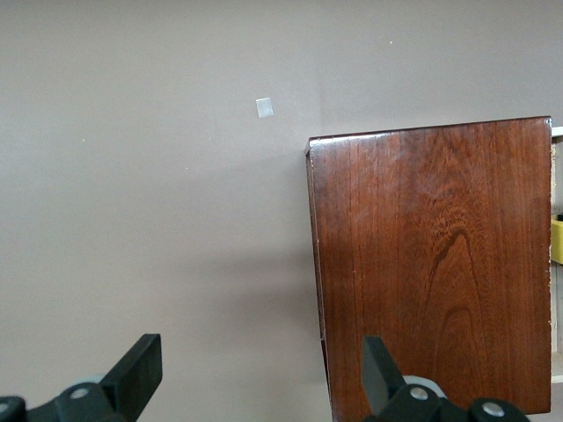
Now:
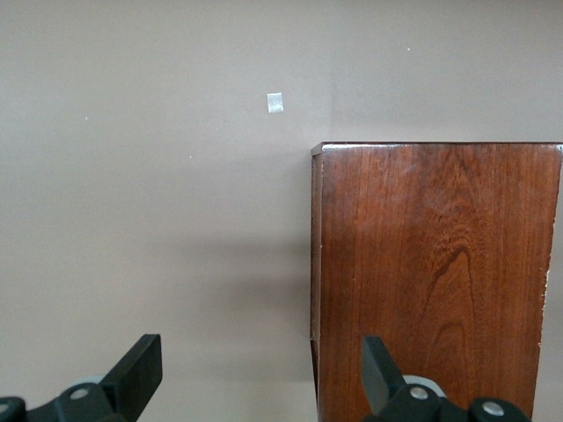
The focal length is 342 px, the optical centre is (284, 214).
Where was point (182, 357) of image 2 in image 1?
[195, 368]
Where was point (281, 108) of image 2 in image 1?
[270, 112]
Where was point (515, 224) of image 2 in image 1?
[510, 202]
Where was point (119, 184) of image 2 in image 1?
[119, 201]
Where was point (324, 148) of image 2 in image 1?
[311, 143]
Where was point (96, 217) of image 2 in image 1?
[100, 235]
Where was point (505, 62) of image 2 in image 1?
[489, 46]
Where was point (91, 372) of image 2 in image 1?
hidden
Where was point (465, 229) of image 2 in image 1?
[461, 211]
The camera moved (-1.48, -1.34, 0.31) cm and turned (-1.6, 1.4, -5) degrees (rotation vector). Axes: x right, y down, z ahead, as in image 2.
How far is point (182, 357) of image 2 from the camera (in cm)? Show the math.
Match in image 1: (195, 368)
Lens distortion: small
With the camera's turn undone = (195, 368) rotated by (1.6, -1.4, 5) degrees = (174, 349)
Disparity in x = 174 - 182 = -8 px, too small to triangulate
Depth ~ 62.3 cm
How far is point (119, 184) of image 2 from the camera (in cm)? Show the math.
Match in image 1: (119, 201)
Lens distortion: small
With the camera's turn undone = (119, 201) rotated by (1.6, -1.4, 5) degrees = (110, 176)
Disparity in x = 110 - 119 = -9 px, too small to triangulate
Depth ~ 57.8 cm
